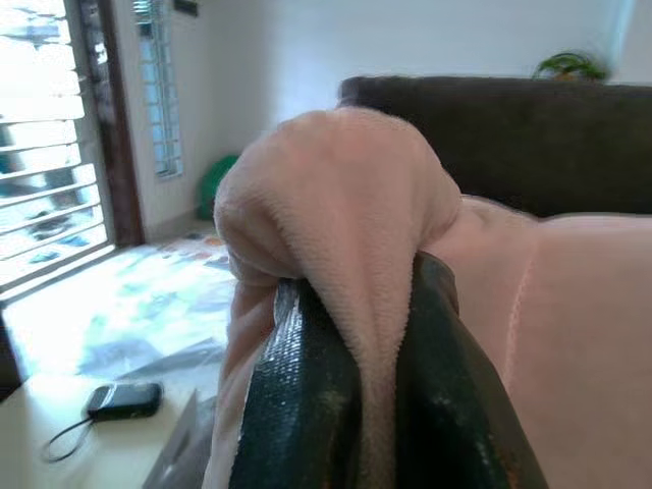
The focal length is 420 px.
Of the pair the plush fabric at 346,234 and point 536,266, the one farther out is point 536,266.
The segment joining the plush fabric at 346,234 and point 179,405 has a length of 85.1 cm.
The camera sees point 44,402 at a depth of 78.6 cm.
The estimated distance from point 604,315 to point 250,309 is 9.1 cm.
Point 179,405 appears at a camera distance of 79.6 cm.
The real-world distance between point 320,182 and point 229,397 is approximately 7.0 cm.
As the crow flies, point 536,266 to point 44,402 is 95.6 cm.
